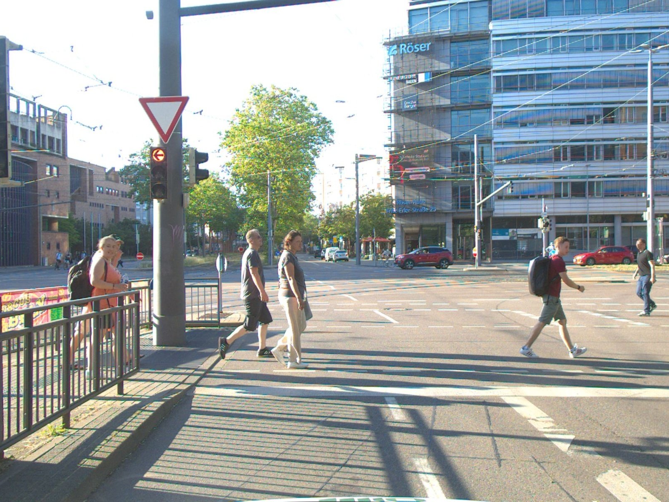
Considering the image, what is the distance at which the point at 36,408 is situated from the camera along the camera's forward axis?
15.9ft

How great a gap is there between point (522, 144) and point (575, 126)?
198 inches

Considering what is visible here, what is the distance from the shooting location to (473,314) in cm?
1639

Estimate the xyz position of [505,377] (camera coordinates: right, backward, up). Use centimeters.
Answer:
(211, -834, -148)

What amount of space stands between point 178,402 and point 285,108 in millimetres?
74217

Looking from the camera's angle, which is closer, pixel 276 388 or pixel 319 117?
pixel 276 388

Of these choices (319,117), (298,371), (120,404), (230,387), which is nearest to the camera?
(120,404)

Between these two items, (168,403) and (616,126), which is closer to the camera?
(168,403)

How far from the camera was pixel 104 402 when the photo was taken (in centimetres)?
650

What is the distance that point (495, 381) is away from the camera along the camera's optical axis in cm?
802

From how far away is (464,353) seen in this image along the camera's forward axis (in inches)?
401

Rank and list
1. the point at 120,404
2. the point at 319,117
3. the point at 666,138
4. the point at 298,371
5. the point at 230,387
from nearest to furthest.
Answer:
the point at 120,404 < the point at 230,387 < the point at 298,371 < the point at 666,138 < the point at 319,117

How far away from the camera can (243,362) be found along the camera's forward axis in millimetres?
9420

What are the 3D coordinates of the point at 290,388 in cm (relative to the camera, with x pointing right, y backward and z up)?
(-50, -758, -147)

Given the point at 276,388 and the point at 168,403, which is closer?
the point at 168,403

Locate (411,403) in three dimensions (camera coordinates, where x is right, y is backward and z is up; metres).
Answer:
(0.79, -6.92, -1.48)

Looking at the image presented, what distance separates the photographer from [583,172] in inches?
2484

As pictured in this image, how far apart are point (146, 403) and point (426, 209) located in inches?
2386

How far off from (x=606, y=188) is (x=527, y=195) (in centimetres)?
730

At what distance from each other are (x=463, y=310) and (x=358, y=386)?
1036 centimetres

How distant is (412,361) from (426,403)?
8.85 feet

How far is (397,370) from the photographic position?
8814 mm

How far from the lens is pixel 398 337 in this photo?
12010 mm
